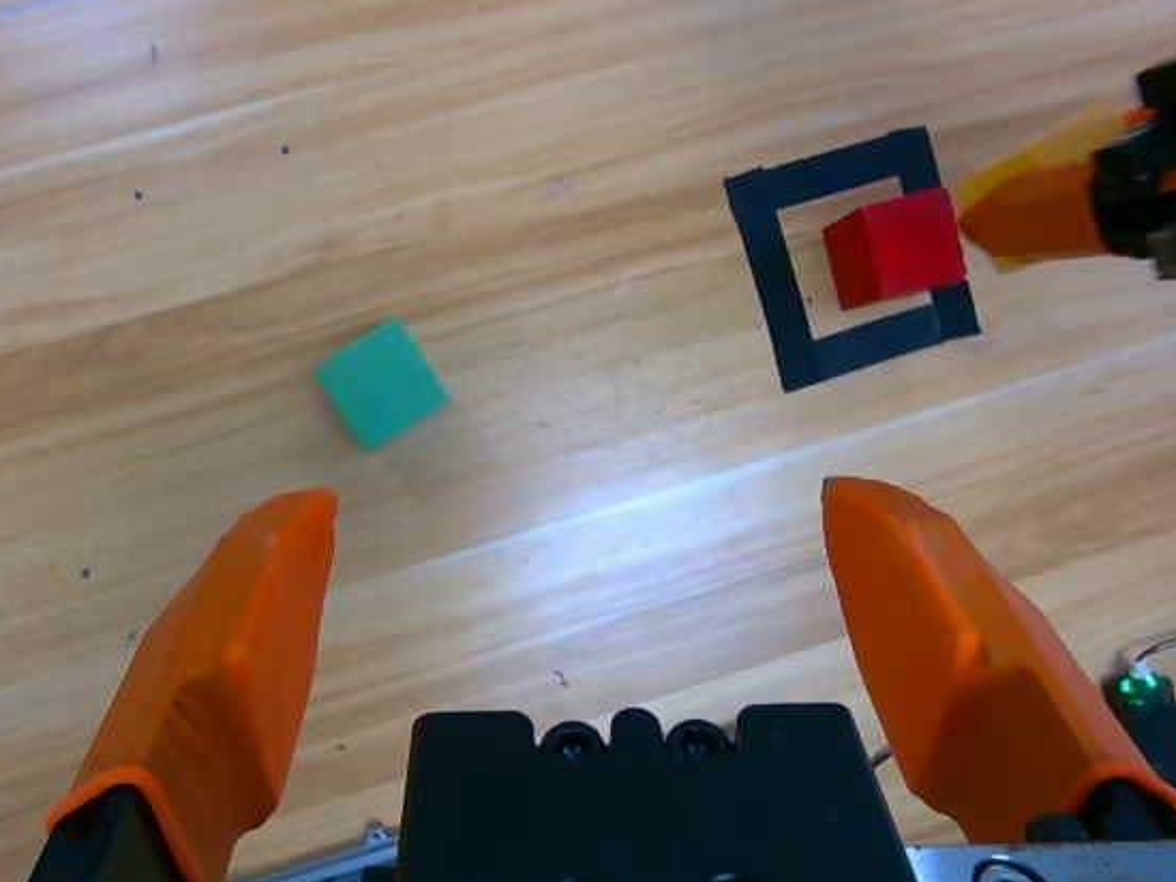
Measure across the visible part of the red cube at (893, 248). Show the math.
Physical size ≈ 4.1 cm
Opposite edges: (882, 201), (905, 297)
Apparent size = √((905 − 882)² + (297 − 201)²) = 99 px
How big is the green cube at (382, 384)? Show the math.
Physical size ≈ 4.2 cm
Opposite edges: (336, 414), (425, 358)
Apparent size = √((425 − 336)² + (414 − 358)²) = 105 px
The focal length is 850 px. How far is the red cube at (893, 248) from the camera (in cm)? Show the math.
Distance = focal length × physical size ÷ apparent size = 850 × 4.1 ÷ 99 = 35.2 cm
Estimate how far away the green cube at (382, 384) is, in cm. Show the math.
Distance = focal length × physical size ÷ apparent size = 850 × 4.2 ÷ 105 = 34.0 cm
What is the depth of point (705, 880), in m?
0.066
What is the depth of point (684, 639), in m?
0.389
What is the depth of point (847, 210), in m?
0.392
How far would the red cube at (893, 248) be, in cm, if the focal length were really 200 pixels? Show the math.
Distance = focal length × physical size ÷ apparent size = 200 × 4.1 ÷ 99 = 8.3 cm
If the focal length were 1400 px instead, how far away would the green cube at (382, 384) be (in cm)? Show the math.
Distance = focal length × physical size ÷ apparent size = 1400 × 4.2 ÷ 105 = 56.0 cm
